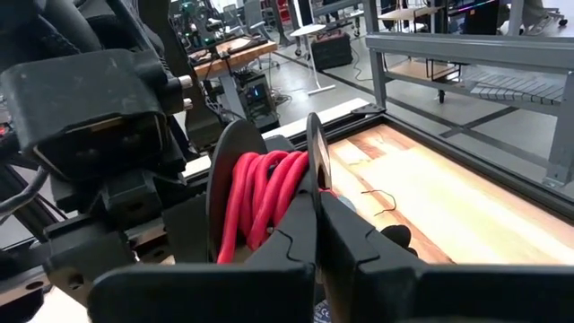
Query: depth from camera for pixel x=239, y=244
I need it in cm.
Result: 11.4 cm.
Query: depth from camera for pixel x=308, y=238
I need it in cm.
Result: 6.9 cm.
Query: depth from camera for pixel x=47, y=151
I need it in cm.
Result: 10.8 cm.
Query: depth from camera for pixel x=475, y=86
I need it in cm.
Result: 138.1 cm.
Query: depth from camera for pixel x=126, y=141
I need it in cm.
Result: 12.7 cm.
